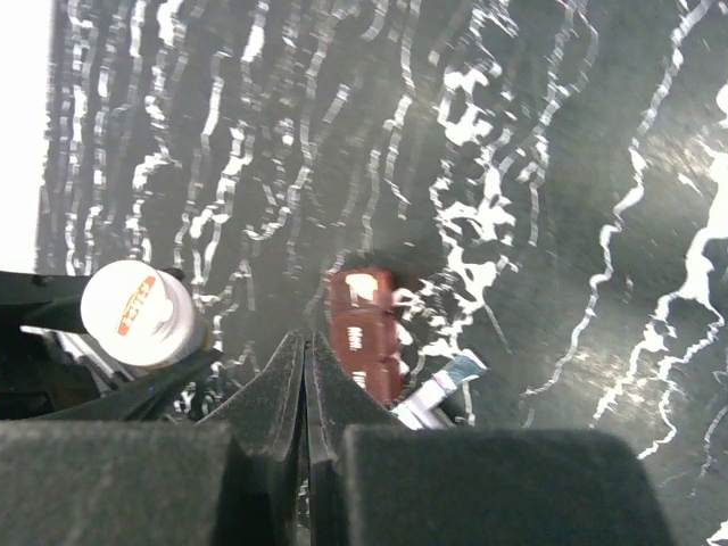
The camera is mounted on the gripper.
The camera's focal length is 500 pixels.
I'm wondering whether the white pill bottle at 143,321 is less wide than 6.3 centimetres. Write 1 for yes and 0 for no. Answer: 1
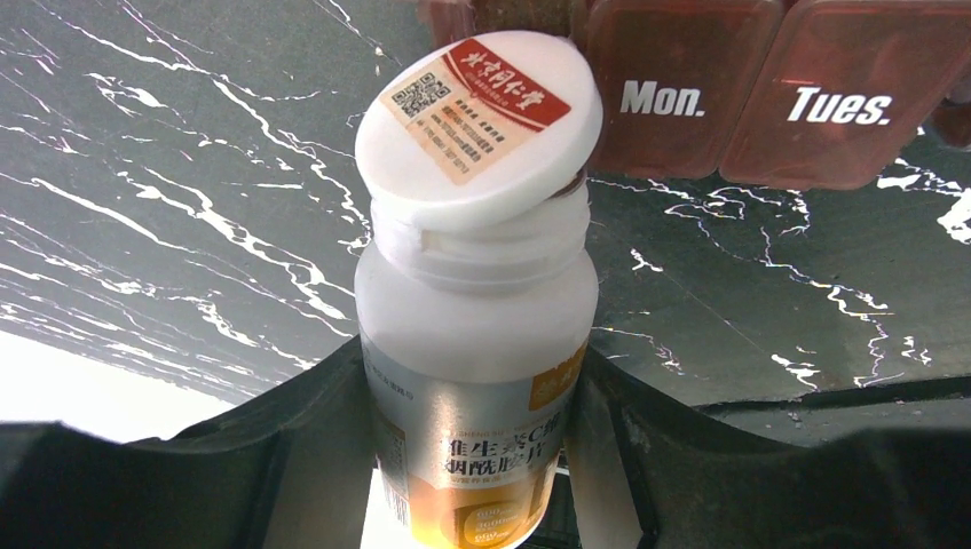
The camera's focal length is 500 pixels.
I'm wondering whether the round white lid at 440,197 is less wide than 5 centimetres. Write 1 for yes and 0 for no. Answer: 1
